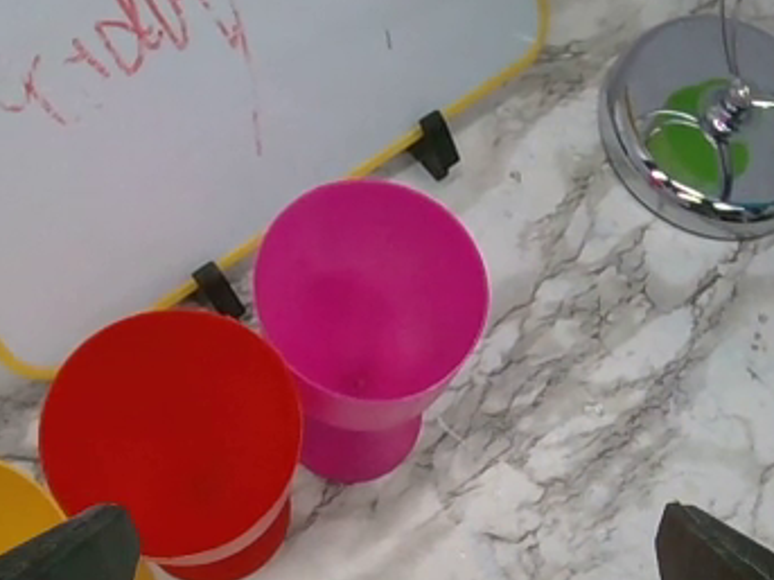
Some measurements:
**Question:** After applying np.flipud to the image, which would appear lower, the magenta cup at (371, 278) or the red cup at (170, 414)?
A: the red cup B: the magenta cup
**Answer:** B: the magenta cup

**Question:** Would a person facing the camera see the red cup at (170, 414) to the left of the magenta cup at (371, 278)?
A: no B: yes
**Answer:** A: no

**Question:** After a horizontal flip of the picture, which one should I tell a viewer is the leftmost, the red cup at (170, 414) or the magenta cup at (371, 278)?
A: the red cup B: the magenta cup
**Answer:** B: the magenta cup

